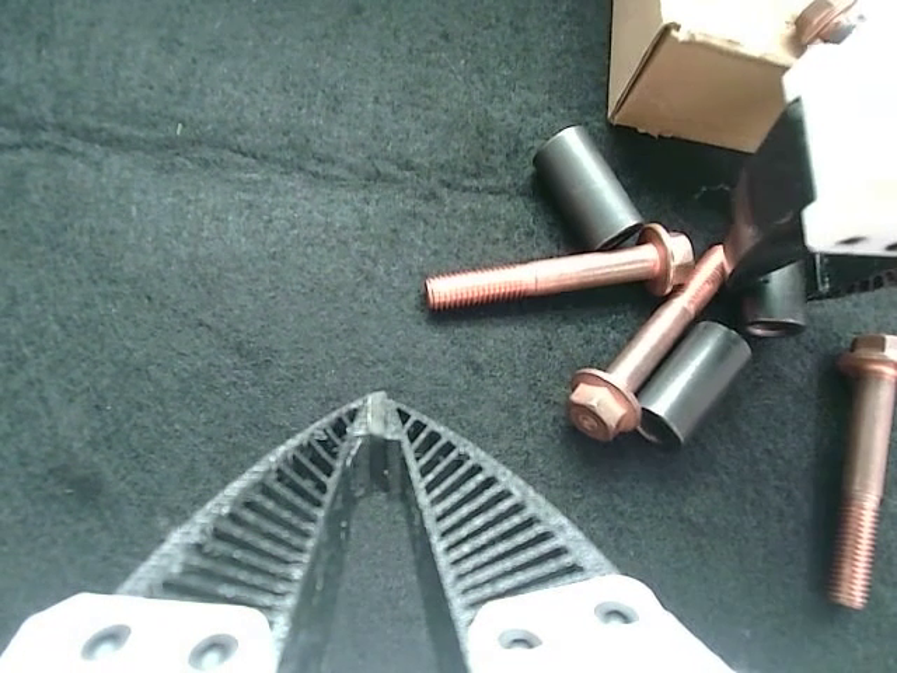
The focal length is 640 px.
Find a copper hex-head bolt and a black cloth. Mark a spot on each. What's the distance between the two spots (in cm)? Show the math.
Copper hex-head bolt: pixel (871, 361), depth ≈ 17.9 cm
Black cloth: pixel (241, 178), depth ≈ 18.0 cm
Difference in the image plane ≈ 18.4 cm
Depth difference = 18.0 − 17.9 = 0.1 cm
Total distance = √(difference in the image plane² + depth difference²) = √(18.4² + 0.1²) = 18.4 cm
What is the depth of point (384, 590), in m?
0.15
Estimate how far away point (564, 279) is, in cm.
17.7
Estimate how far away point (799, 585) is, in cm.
16.9
